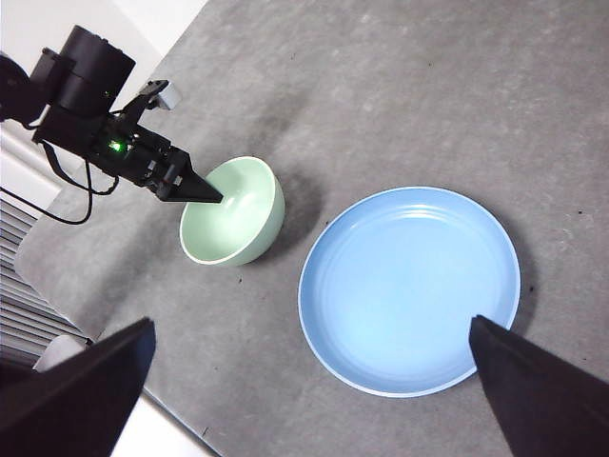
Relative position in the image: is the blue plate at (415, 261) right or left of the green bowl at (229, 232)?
right
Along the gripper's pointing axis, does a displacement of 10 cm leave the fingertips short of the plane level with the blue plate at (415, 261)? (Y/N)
Y
